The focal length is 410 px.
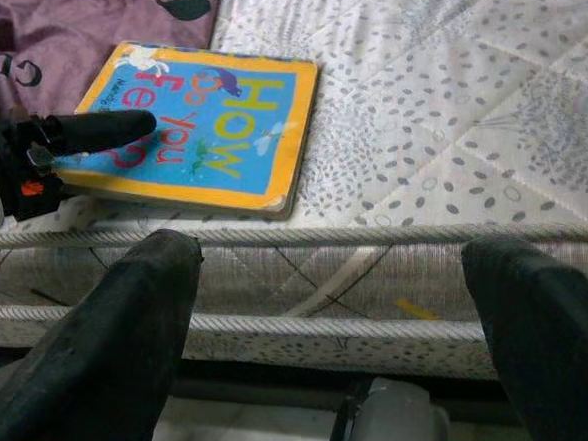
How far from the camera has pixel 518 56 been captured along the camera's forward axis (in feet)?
1.045

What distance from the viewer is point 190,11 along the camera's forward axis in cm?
44.9

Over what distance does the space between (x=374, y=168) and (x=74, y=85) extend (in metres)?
0.274

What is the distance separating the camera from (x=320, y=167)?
0.303 metres

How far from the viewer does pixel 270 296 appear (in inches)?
11.35

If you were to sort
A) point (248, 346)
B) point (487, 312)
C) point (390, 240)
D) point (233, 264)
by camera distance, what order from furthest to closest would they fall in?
point (248, 346) → point (233, 264) → point (390, 240) → point (487, 312)

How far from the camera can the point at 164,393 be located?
7.8cm

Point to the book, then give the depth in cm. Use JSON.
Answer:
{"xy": [222, 124], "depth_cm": 33.8}

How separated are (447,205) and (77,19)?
1.596 ft

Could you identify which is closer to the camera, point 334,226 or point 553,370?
point 553,370

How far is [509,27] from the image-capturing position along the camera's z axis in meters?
0.341

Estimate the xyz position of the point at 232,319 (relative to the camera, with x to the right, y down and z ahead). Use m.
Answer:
(-0.047, 0.076, 0.312)

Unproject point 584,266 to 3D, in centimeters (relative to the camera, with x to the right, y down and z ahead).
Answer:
(16.4, 2.6, 22.7)

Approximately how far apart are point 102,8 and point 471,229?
49.4 cm

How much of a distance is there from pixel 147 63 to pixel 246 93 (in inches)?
4.10

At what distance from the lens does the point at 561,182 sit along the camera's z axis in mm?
248

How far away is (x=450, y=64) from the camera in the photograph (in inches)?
13.02

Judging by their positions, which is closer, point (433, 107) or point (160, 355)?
point (160, 355)
